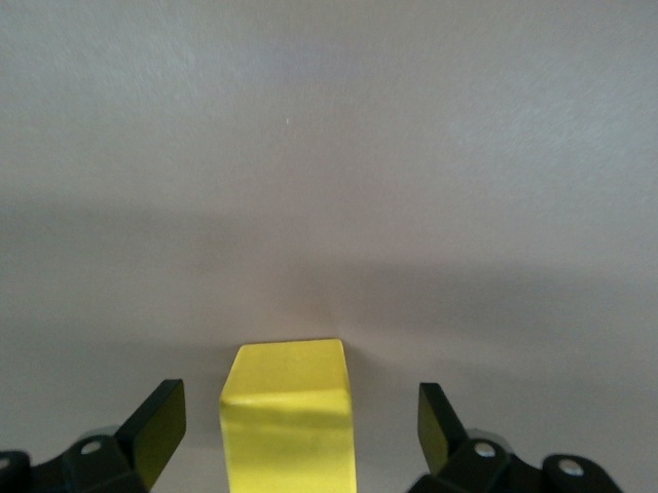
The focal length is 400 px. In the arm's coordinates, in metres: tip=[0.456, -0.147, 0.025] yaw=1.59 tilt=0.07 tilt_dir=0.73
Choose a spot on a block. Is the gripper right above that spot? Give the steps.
Block: pixel (289, 415)
Where the gripper would land: (305, 392)
Offset right in the image: about -0.006 m
Offset up in the image: about 0.001 m
Image right, in the arm's axes = (cos(yaw), sin(yaw)) = (cos(1.59), sin(1.59)) = (-0.019, 1.000)
Image up, in the arm's axes = (-sin(yaw), cos(yaw)) = (-1.000, -0.019)
Move = offset right * image right + offset up * image up = -0.006 * (-0.019, 1.000) + 0.001 * (-1.000, -0.019) = (-0.001, -0.006) m
New position = tip + move = (0.456, -0.147) + (-0.001, -0.006) = (0.455, -0.153) m
Distance to move = sqrt((-0.001)^2 + (-0.006)^2) = 0.006 m
Lined up (within 0.02 m)? 0.006 < 0.02, so yes
